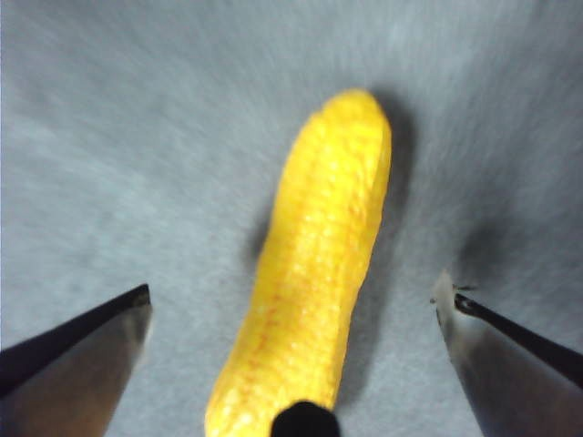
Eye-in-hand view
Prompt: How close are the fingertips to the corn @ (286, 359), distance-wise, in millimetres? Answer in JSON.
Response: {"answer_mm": 21}

